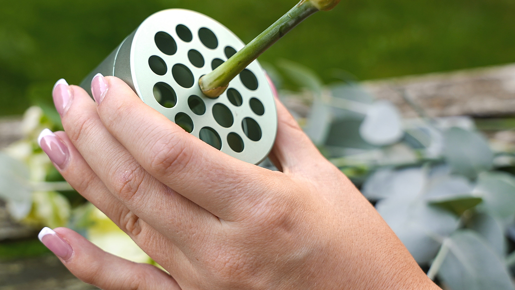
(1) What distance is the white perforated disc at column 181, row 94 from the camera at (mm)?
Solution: 296 mm
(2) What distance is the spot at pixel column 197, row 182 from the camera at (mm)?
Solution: 264 mm
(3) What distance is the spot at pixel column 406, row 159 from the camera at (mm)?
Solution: 407 mm
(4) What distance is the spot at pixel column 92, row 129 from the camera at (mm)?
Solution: 287 mm
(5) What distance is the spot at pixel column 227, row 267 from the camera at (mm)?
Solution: 271 mm
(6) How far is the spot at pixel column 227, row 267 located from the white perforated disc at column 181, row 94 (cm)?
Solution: 6.2 cm
